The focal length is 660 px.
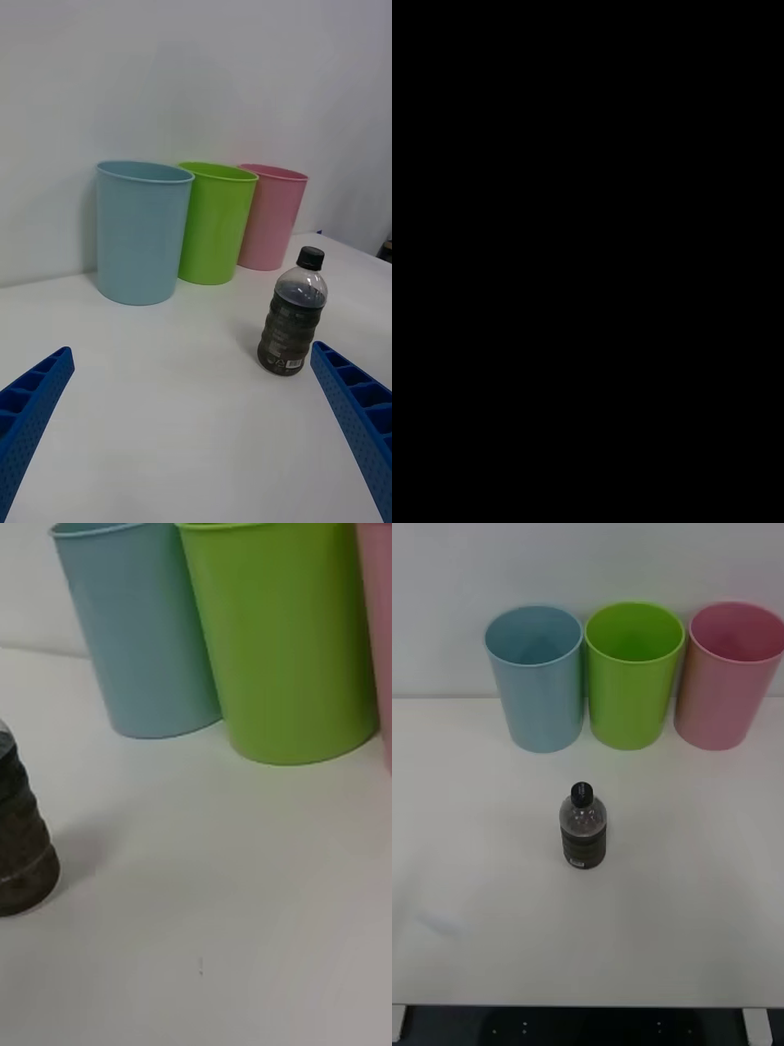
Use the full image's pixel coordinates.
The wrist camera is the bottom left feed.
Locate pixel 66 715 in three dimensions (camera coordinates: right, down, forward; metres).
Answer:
(-0.155, -0.084, 0.792)

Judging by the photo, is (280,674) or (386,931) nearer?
(386,931)

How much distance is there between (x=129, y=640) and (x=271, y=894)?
0.295 m

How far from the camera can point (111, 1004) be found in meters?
0.414

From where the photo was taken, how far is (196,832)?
21.28 inches

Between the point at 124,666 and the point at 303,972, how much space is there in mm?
363

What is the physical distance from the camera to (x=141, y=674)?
0.651 m

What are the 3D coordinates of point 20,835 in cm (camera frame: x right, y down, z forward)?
(-12.2, 3.4, 47.6)

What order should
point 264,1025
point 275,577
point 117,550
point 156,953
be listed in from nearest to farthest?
point 264,1025 → point 156,953 → point 275,577 → point 117,550

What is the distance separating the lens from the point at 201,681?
0.662m

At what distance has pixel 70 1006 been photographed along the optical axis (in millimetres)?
420

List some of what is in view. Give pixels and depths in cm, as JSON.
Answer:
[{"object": "light blue bin", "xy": [139, 615], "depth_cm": 61.4}, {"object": "lime green bin", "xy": [285, 622], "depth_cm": 51.9}]

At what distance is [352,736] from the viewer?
0.587 m

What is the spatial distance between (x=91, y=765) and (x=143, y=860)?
177 millimetres

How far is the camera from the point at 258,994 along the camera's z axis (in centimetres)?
39.6

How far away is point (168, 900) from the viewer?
480 mm

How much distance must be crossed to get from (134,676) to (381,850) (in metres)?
0.304

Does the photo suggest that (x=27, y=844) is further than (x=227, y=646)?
No
